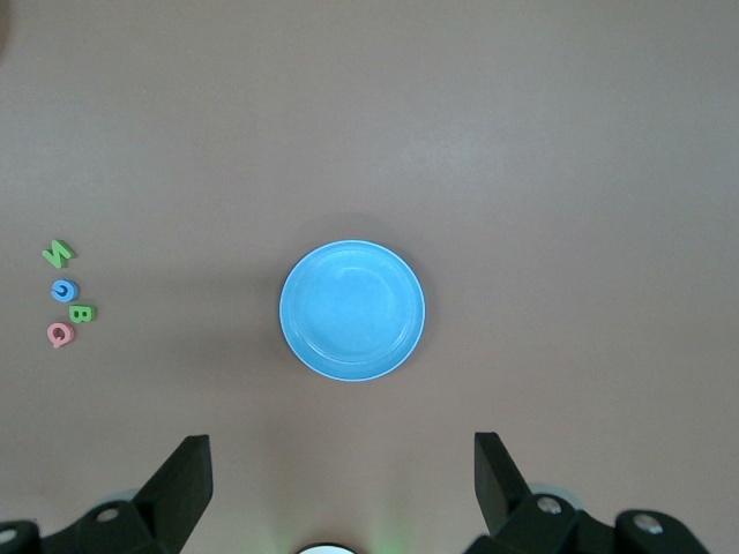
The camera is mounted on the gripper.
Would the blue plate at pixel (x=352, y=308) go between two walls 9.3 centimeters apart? no
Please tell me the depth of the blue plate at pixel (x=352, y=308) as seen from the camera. 62.9 centimeters
